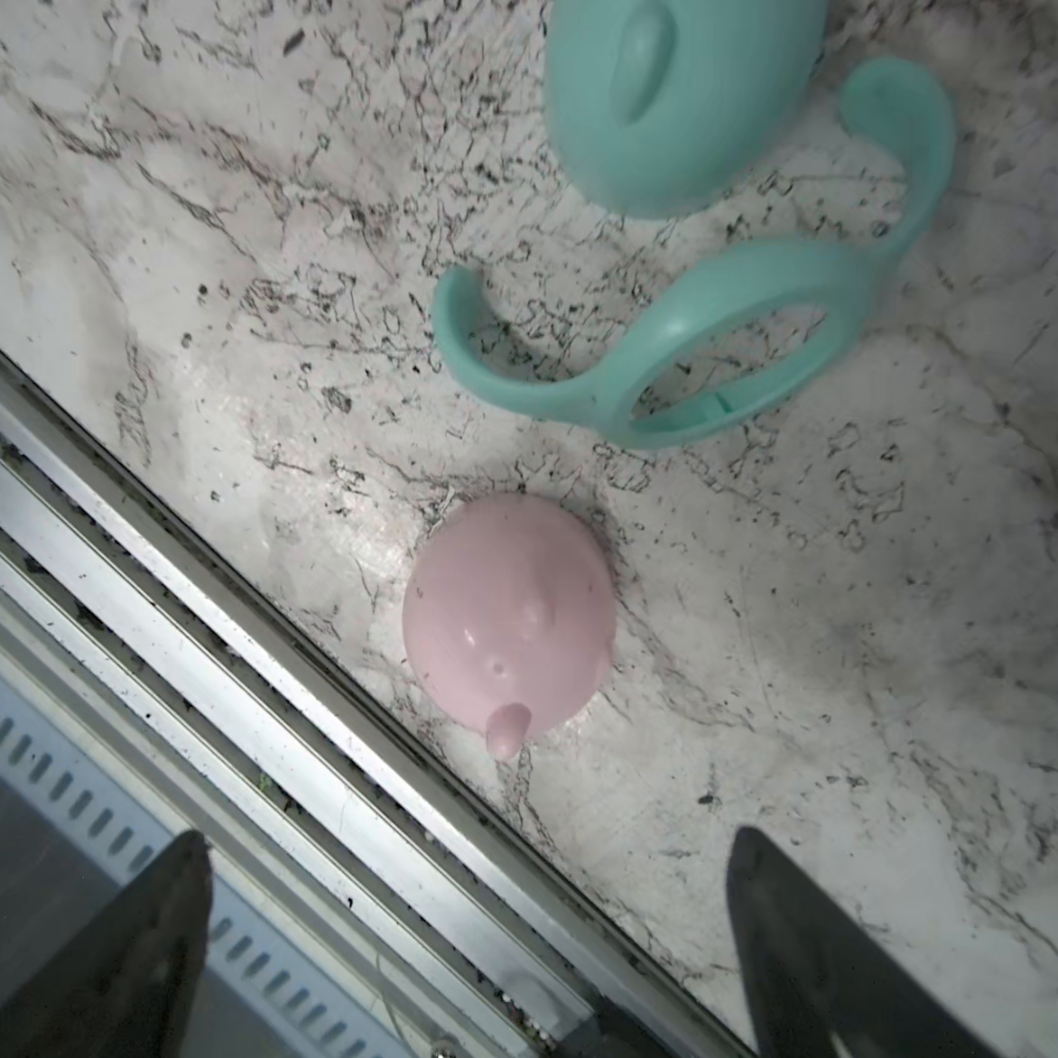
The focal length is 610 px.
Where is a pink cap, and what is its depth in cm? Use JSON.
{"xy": [510, 622], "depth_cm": 15.9}
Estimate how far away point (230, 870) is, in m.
0.244
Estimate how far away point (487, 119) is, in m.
0.182
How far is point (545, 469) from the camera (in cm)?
20.0
